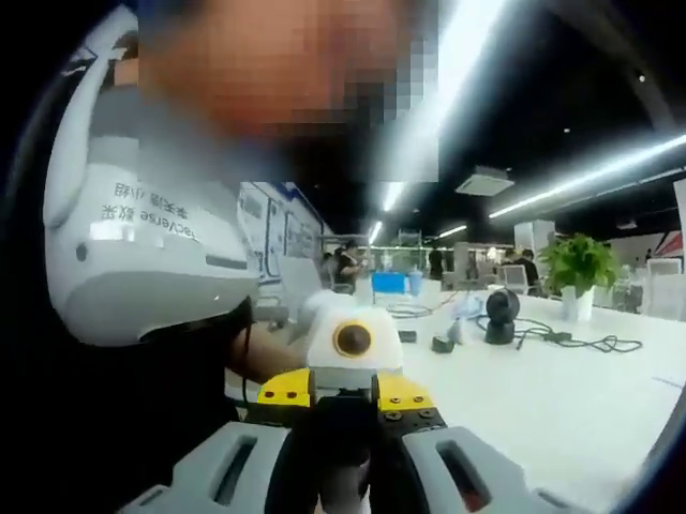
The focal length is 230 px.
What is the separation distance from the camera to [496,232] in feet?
14.41

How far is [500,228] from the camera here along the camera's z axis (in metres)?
4.35

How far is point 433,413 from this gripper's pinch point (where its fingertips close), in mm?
67

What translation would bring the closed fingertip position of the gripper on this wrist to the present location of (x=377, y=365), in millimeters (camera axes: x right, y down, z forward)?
(7, 21, 33)

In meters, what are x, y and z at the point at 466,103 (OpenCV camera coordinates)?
(1.224, -1.751, 1.772)

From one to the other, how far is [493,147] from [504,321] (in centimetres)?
309.8

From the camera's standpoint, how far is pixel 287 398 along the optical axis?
0.07 m

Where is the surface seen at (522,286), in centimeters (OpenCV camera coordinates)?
(226.1, 28.9, 243.0)

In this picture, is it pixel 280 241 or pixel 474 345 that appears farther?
pixel 280 241

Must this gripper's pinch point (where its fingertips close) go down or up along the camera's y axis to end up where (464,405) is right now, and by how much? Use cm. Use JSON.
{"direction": "down", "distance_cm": 14.3}

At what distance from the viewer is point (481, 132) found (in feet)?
7.24

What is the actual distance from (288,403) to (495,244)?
17.624ft

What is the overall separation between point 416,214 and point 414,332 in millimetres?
5276

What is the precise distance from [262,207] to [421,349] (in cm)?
265.3

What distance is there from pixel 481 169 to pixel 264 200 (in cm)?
331.0

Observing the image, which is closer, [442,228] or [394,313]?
[394,313]

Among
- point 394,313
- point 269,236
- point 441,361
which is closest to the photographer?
point 441,361

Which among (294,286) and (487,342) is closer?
(487,342)

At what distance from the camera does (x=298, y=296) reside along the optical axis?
3.954 feet

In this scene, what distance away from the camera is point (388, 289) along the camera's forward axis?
1.46 meters

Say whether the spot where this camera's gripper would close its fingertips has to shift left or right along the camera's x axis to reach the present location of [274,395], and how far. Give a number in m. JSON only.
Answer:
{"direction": "left", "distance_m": 0.042}

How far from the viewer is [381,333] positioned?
0.542ft

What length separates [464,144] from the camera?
2.57 m

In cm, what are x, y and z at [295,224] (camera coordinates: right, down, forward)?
(-101.2, -70.6, 382.8)

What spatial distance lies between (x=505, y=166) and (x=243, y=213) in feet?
12.49

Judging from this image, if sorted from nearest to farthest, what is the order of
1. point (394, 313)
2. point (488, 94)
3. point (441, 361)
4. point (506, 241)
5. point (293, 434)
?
point (293, 434), point (441, 361), point (394, 313), point (488, 94), point (506, 241)

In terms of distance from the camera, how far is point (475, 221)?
4.73 meters
